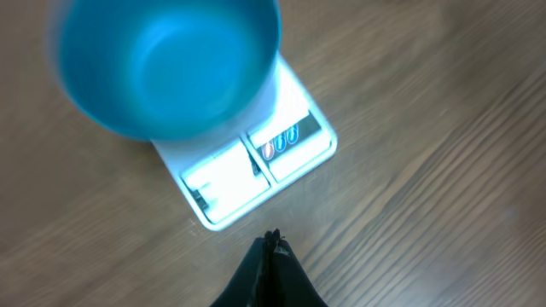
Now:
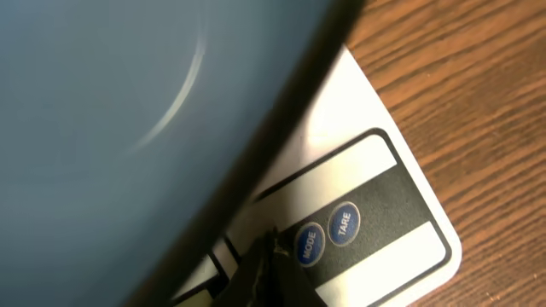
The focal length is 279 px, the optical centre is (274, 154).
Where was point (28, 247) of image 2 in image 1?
[176, 149]
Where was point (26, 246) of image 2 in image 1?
[175, 148]
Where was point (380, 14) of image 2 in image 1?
[306, 59]
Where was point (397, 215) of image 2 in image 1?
[311, 130]
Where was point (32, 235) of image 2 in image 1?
[177, 145]
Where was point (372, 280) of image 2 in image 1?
[304, 154]
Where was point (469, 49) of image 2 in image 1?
[341, 72]
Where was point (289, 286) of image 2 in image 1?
on the gripper
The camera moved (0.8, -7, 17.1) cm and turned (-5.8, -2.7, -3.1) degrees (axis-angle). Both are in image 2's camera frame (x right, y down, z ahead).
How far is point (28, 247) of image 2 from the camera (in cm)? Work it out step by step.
In image 1: (176, 149)
Lens distortion: small
Without the rotation = (176, 149) rotated by (5.8, 2.7, 3.1) degrees = (191, 116)
Parallax in x = 191 − 28 = 163 px
Pixels from centre = 191 − 274 = -83 px
Depth = (focal length × move right − pixels from centre × move ahead) ÷ parallax = (279 × 0.8 − (-83) × 17.1) ÷ 163 = (223.2 − (-1419.3)) ÷ 163 = 1642.5 ÷ 163 = 10.1 cm
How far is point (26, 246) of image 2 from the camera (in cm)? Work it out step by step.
In image 1: (175, 148)
Lens distortion: small
Without the rotation = (175, 148) rotated by (5.8, 2.7, 3.1) degrees = (190, 115)
Parallax in x = 190 − 26 = 164 px
Pixels from centre = 190 − 274 = -84 px
Depth = (focal length × move right − pixels from centre × move ahead) ÷ parallax = (279 × 0.8 − (-84) × 17.1) ÷ 164 = (223.2 − (-1436.4)) ÷ 164 = 1659.6 ÷ 164 = 10.1 cm
